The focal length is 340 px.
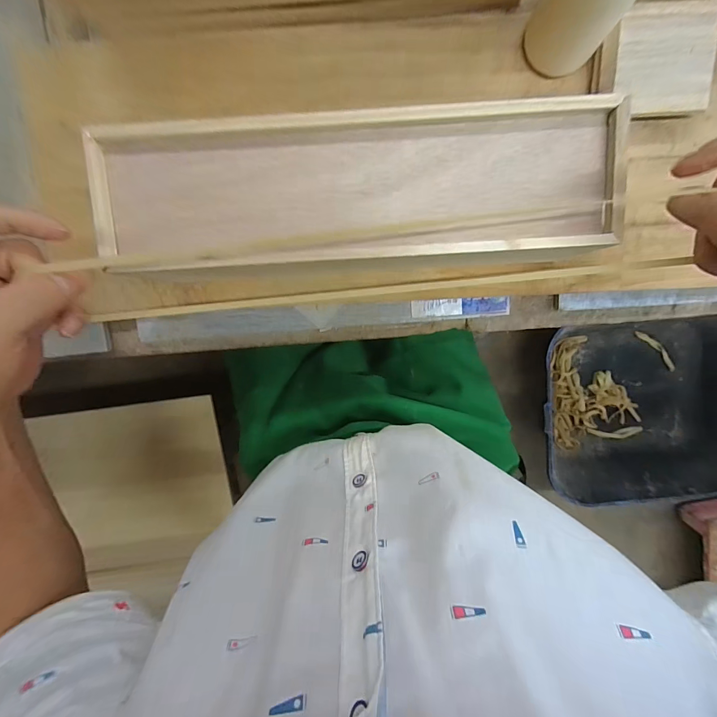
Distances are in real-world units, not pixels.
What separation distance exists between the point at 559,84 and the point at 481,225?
0.20 metres

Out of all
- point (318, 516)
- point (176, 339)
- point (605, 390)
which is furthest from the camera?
point (605, 390)

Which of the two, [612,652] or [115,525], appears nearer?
[612,652]

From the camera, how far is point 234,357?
50.2 centimetres

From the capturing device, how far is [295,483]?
303mm

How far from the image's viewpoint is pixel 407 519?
0.760 feet

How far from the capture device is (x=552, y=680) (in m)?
0.16

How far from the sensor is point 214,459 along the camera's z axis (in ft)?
2.10

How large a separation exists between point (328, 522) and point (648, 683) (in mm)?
185

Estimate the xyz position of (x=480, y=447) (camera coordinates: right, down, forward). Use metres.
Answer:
(0.132, 0.096, 0.371)

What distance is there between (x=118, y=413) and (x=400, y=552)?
2.186 feet

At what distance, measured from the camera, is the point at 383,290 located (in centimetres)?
35.7

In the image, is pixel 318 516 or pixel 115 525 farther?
pixel 115 525

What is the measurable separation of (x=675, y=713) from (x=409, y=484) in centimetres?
16.0

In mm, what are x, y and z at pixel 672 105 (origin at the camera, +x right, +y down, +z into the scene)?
(282, -228, 310)

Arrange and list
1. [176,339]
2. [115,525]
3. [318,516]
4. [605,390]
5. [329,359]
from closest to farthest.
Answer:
[318,516] → [176,339] → [329,359] → [115,525] → [605,390]

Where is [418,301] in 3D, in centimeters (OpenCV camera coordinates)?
(6.3, -6.0, 36.3)

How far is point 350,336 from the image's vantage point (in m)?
0.38

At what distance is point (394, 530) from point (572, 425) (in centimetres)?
104.5

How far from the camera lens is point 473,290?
0.35 meters

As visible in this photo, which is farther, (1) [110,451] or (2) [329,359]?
(1) [110,451]

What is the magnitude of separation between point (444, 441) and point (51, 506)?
0.31 m

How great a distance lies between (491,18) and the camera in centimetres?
32.0
